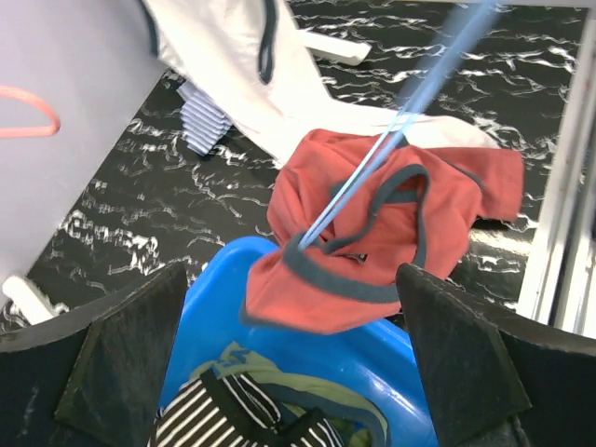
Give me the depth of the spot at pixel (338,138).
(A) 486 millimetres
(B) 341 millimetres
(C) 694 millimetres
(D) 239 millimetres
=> A
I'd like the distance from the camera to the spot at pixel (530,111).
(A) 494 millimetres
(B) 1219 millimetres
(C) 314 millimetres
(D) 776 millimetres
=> A
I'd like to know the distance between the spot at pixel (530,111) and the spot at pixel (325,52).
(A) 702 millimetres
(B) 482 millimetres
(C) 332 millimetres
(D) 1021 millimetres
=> C
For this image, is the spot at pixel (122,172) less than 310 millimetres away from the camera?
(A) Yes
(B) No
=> B
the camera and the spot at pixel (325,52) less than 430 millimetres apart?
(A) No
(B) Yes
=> A
